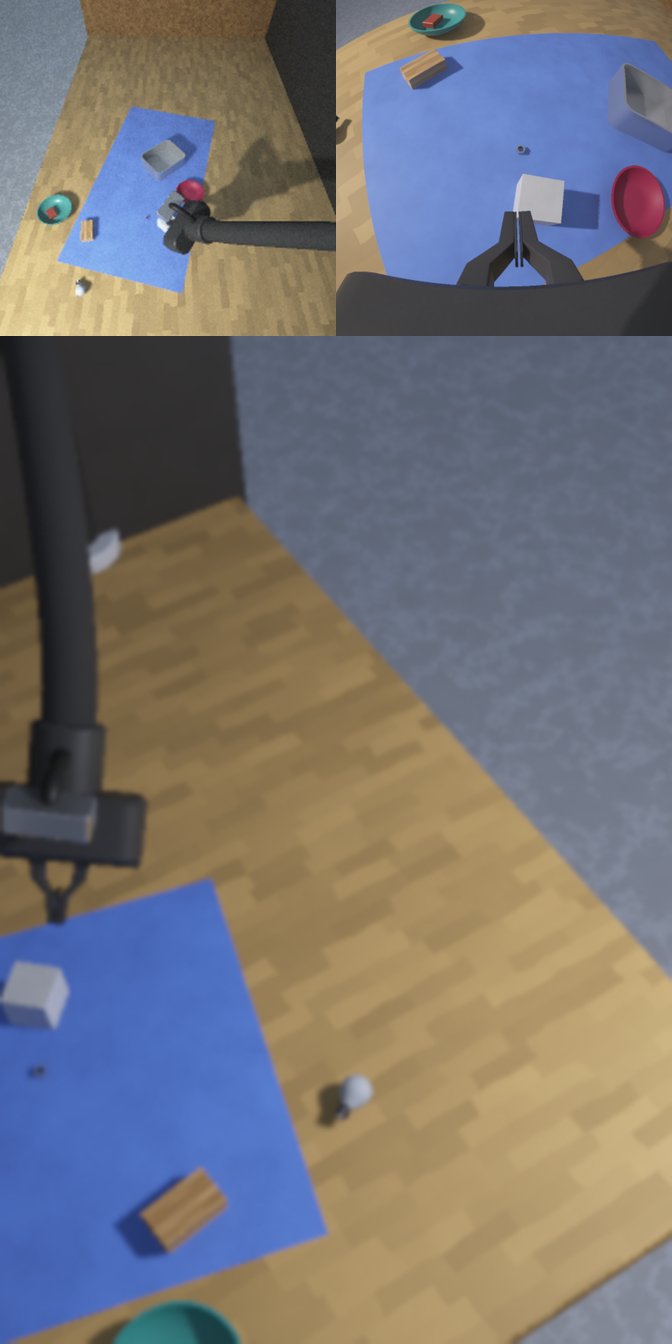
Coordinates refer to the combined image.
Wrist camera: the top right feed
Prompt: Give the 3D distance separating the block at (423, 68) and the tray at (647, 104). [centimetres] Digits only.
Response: 36.4

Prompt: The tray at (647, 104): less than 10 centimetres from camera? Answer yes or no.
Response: no

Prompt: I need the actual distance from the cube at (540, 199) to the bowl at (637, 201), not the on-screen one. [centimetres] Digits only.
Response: 15.0

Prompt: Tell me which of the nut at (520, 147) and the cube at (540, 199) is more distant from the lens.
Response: nut

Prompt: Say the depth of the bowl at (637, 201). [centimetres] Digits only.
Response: 22.9

